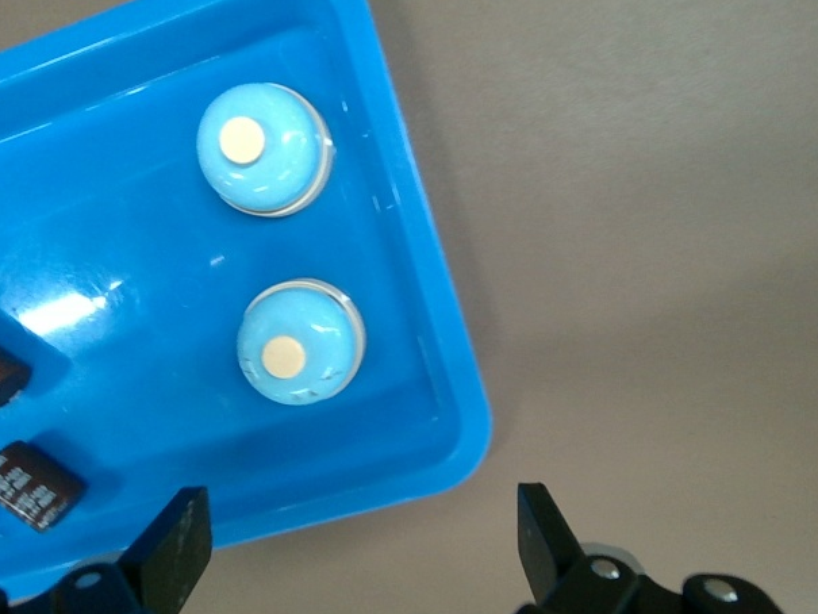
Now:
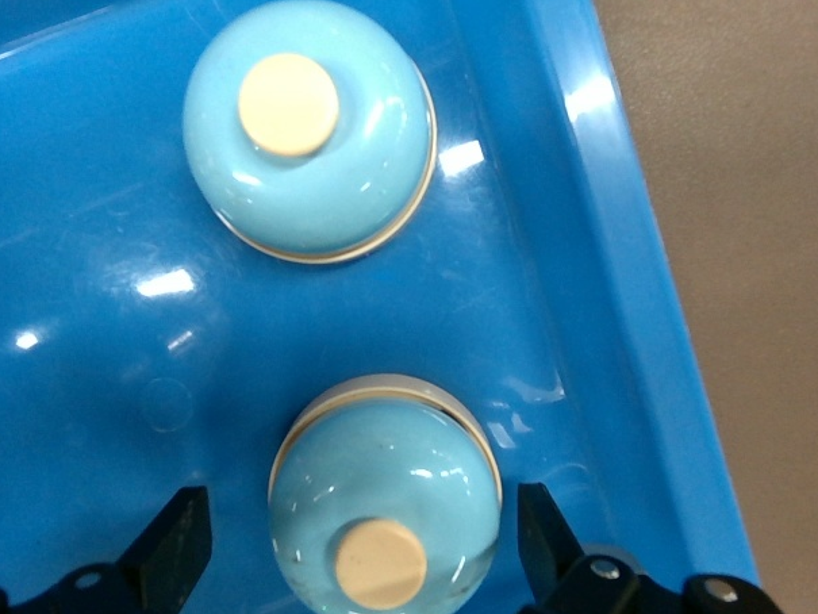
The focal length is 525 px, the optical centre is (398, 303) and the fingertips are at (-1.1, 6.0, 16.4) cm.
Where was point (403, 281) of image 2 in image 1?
[315, 228]
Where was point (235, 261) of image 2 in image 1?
[228, 215]
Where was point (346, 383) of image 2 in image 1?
[285, 280]
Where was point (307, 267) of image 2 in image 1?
[264, 218]
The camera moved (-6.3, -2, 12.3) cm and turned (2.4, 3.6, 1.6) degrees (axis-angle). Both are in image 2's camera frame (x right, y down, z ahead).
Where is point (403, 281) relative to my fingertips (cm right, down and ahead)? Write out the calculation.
In image 1: (315, 228)
Lens distortion: small
With the camera's turn undone = (315, 228) rotated by (-2.4, -3.6, -1.6) degrees = (280, 252)
Shift in x = 280 - 403 = -123 px
Pixels from centre = 280 - 398 = -118 px
Depth = (focal length * move right - pixels from centre * move ahead) / shift = (525 * (-6.3) - (-118) * 12.3) / (-123) = (-3307.5 - (-1451.4)) / (-123) = -1856.1 / (-123) = 15.1 cm
Right of the camera = (x - centre x) * depth / focal length = (403 - 398) * 15.1 / 525 = 0.1 cm
Down from the camera = (y - centre y) * depth / focal length = (281 - 303) * 15.1 / 525 = -0.6 cm
From the fingertips = (right, down, depth) - fingertips = (0.1, -0.6, 15.1) - (-1.1, 6.0, 16.4) = (1.2, -6.6, -1.3) cm
Between the fingers? no
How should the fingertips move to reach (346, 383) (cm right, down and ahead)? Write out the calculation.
In image 1: (285, 280)
Lens distortion: small
With the camera's turn undone = (285, 280) rotated by (-2.4, -3.6, -1.6) degrees = (250, 305)
Shift in x = 250 - 346 = -96 px
Pixels from centre = 250 - 398 = -148 px
Depth = (focal length * move right - pixels from centre * move ahead) / shift = (525 * (-6.3) - (-148) * 12.3) / (-96) = (-3307.5 - (-1820.4)) / (-96) = -1487.1 / (-96) = 15.5 cm
Right of the camera = (x - centre x) * depth / focal length = (346 - 398) * 15.5 / 525 = -1.5 cm
Down from the camera = (y - centre y) * depth / focal length = (383 - 303) * 15.5 / 525 = 2.4 cm
From the fingertips = (right, down, depth) - fingertips = (-1.5, 2.4, 15.5) - (-1.1, 6.0, 16.4) = (-0.4, -3.6, -0.9) cm
Between the fingers? no
